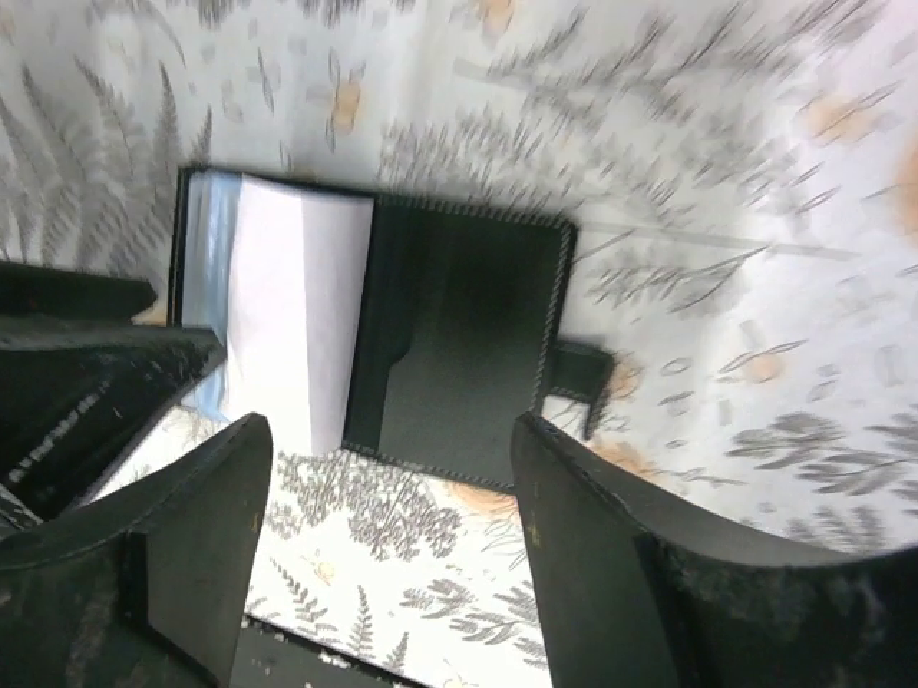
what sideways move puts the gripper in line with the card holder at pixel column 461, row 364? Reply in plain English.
2.6 centimetres to the right to line up with the card holder at pixel column 461, row 364.
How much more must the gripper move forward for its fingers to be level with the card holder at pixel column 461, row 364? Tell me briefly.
Roughly 6.1 centimetres.
